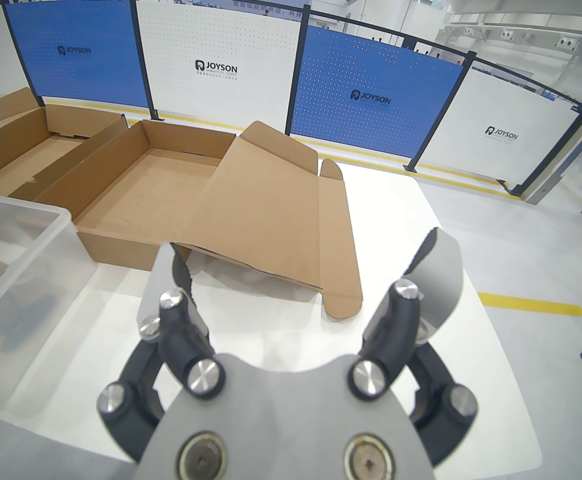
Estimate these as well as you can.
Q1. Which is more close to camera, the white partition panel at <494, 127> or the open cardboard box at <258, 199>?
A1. open cardboard box

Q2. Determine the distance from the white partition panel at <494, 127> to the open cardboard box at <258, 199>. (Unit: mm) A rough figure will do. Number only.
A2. 2871

